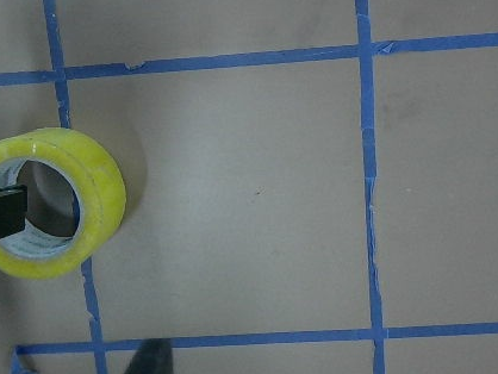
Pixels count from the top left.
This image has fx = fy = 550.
For alignment with the yellow tape roll at (33, 254), the direction of travel is left.
Moving straight along its axis, the tool tip reaches the level of the yellow tape roll at (33, 254) after 269 millimeters.
